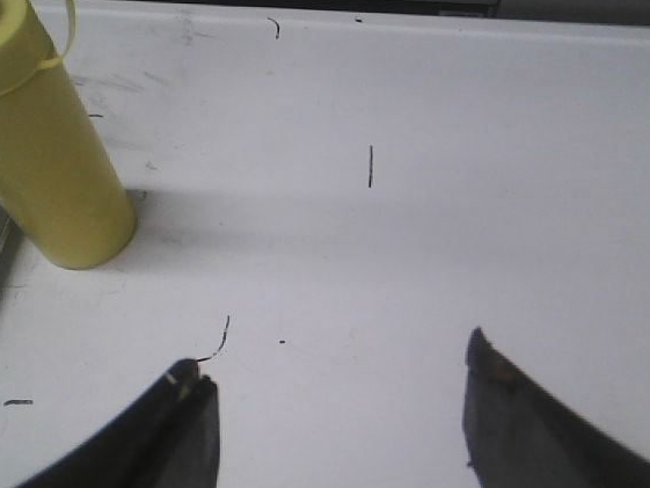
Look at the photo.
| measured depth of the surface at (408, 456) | 0.313 meters |
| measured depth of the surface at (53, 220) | 0.319 meters |
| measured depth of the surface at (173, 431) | 0.089 meters |
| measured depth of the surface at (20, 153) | 0.270 meters |
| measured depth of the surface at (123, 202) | 0.358 meters |
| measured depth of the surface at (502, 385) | 0.095 meters |
